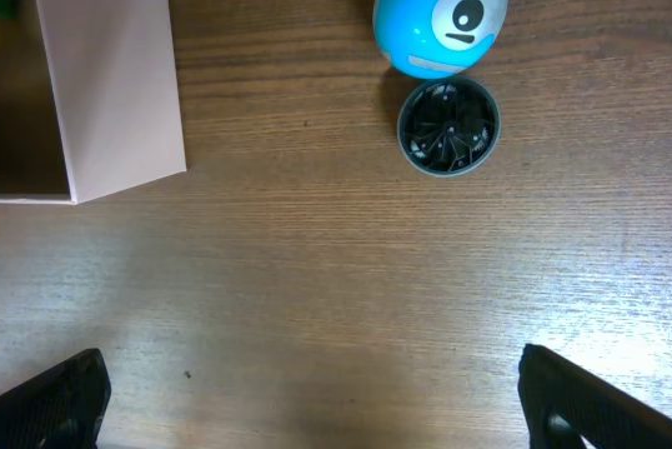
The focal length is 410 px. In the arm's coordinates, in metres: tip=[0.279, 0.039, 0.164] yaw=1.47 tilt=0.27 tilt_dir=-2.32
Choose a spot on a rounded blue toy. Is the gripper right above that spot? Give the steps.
Rounded blue toy: at (435, 31)
Spot straight below the gripper: (362, 206)
Error right in the image ≈ 0.032 m
Error up in the image ≈ 0.092 m
Image right, in the arm's axes = (cos(yaw), sin(yaw)) = (cos(1.47), sin(1.47)) = (0.101, 0.995)
Image up, in the arm's axes = (-sin(yaw), cos(yaw)) = (-0.995, 0.101)
Move = error right × image right + error up × image up = 0.032 × (0.101, 0.995) + 0.092 × (-0.995, 0.101) = (-0.088, 0.041) m
Target = tip + move = (0.279, 0.039) + (-0.088, 0.041) = (0.191, 0.080) m
Distance to move = √((-0.088)² + 0.041²) = 0.097 m
Lined up (within 0.02 m)? 0.097 ≥ 0.02, so no
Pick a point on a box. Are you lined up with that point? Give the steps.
Box: at (46, 128)
Spot straight below the gripper: (362, 206)
Error right in the image ≈ -0.232 m
Error up in the image ≈ 0.047 m
Image right, in the arm's axes = (cos(yaw), sin(yaw)) = (cos(1.47), sin(1.47)) = (0.101, 0.995)
Image up, in the arm's axes = (-sin(yaw), cos(yaw)) = (-0.995, 0.101)
Move = error right × image right + error up × image up = -0.232 × (0.101, 0.995) + 0.047 × (-0.995, 0.101) = (-0.070, -0.226) m
Target = tip + move = (0.279, 0.039) + (-0.070, -0.226) = (0.209, -0.187) m
Distance to move = √((-0.070)² + (-0.226)²) = 0.237 m
Lined up (within 0.02 m)? 0.237 ≥ 0.02, so no
